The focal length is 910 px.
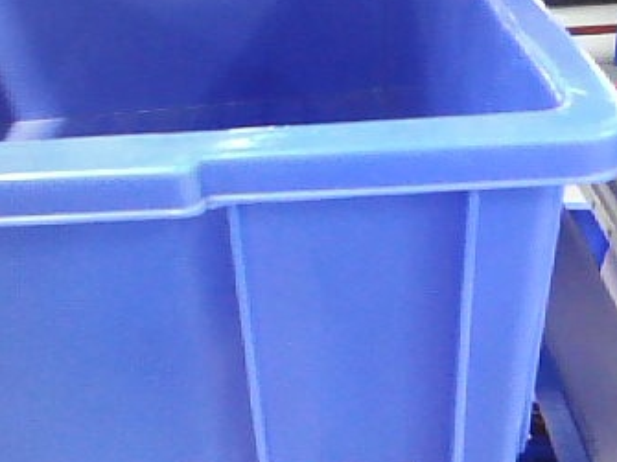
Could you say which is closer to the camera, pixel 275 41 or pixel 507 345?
pixel 507 345

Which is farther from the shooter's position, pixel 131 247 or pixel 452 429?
pixel 452 429

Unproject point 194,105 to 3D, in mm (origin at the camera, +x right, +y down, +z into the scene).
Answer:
(-89, -97, 712)

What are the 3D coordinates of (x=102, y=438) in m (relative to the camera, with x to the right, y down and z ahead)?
(-0.069, 0.070, 0.301)

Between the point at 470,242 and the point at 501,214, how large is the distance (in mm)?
12

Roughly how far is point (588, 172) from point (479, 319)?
61mm

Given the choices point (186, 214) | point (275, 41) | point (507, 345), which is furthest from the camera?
point (275, 41)

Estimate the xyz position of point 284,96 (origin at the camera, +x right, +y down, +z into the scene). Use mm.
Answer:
(-19, -104, 709)

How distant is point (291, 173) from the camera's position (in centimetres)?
24.5

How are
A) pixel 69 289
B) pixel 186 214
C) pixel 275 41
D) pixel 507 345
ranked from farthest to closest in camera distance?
pixel 275 41, pixel 507 345, pixel 69 289, pixel 186 214

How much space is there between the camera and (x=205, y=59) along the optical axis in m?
0.698

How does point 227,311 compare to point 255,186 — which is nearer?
point 255,186

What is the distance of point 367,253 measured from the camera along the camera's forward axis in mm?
267

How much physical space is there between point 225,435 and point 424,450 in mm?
70

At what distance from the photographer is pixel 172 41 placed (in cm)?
69.1

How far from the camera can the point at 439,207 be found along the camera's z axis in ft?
0.846

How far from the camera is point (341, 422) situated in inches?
12.02

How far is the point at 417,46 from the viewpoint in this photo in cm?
52.3

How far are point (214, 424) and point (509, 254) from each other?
111mm

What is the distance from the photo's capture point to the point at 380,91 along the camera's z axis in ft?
2.299

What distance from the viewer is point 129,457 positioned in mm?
307

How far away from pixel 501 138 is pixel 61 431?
0.171 metres

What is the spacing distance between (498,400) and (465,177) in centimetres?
9.5
